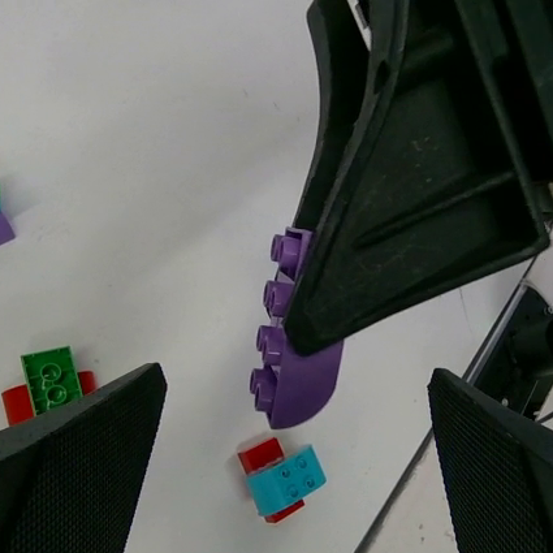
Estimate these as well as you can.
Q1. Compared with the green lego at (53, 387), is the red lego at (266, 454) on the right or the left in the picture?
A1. right

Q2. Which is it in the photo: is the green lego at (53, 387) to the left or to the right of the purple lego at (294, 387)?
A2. left

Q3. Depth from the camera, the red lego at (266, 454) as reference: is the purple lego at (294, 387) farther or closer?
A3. closer

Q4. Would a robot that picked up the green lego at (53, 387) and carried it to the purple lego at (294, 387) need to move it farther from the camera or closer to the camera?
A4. closer

